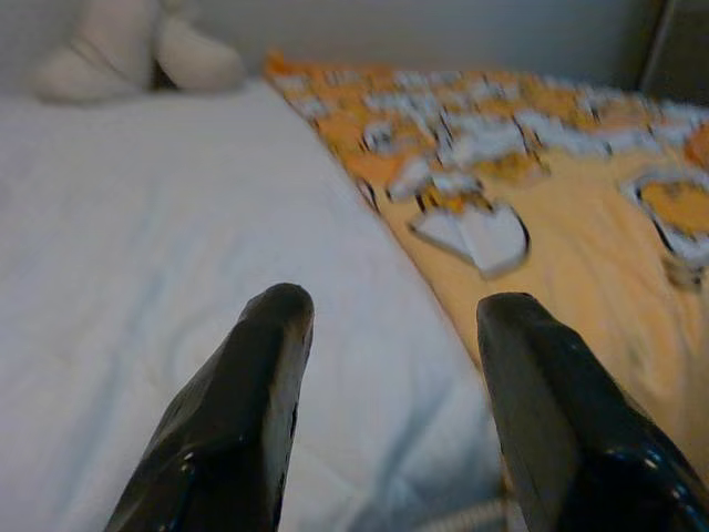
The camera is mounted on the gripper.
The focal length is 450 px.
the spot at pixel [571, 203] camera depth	522 mm
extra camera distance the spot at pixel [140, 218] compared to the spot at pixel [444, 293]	128 mm
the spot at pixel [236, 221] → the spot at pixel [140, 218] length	115 mm
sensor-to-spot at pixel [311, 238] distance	481 mm
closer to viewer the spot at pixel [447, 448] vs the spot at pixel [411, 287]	the spot at pixel [447, 448]
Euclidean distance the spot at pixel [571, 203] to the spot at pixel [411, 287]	247 mm
